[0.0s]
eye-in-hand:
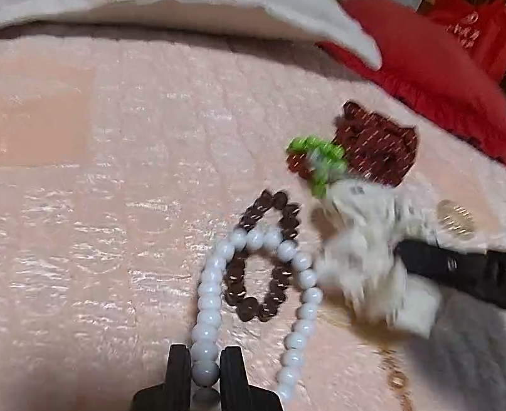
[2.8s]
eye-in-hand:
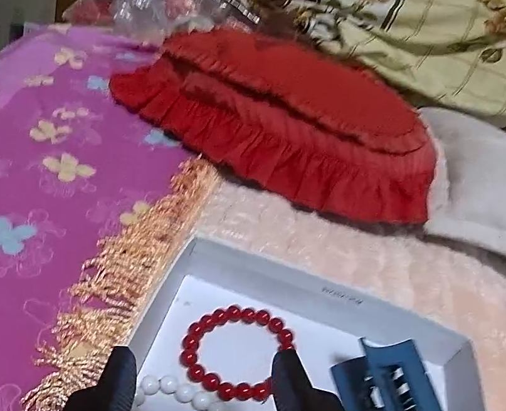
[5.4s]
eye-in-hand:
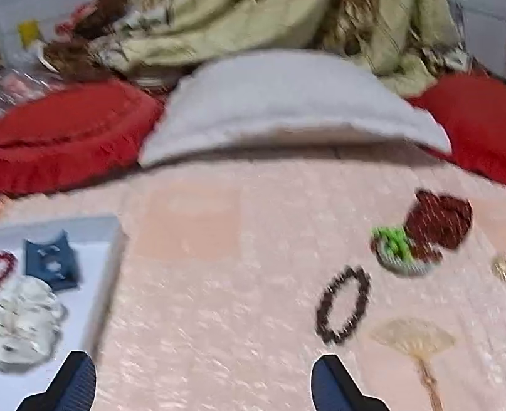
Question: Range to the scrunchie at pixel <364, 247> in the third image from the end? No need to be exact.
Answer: 19 cm

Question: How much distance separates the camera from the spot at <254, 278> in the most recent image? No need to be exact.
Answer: 34 cm

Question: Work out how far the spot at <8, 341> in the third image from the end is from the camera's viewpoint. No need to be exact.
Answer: 12 cm

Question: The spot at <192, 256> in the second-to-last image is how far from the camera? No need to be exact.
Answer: 23 cm

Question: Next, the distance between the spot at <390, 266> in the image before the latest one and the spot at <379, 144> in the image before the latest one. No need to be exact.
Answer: 11 cm

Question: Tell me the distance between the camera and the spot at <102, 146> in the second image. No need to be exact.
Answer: 34 cm

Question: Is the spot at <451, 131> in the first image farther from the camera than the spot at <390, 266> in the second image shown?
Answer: yep

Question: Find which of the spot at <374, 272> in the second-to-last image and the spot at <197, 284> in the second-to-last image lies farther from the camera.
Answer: the spot at <374, 272> in the second-to-last image

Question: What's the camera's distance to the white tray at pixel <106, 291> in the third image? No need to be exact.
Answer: 32 cm

